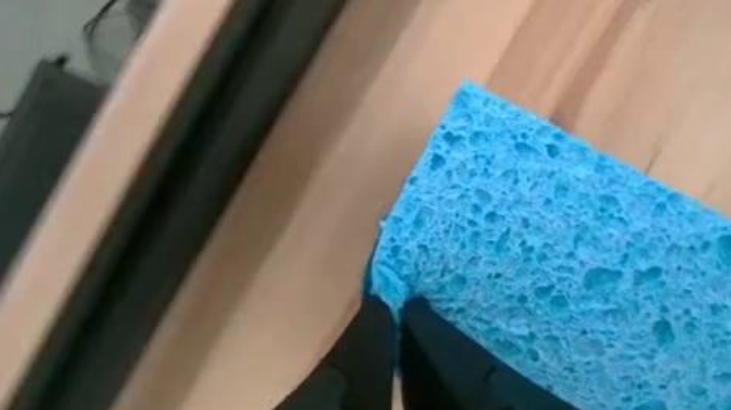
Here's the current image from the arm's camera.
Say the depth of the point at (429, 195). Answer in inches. 4.1 inches
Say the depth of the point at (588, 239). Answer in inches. 3.9 inches
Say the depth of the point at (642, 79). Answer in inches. 5.5 inches
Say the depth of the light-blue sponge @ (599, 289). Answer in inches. 3.9 inches
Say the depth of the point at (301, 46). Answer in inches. 5.1 inches
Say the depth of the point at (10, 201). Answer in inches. 17.9 inches
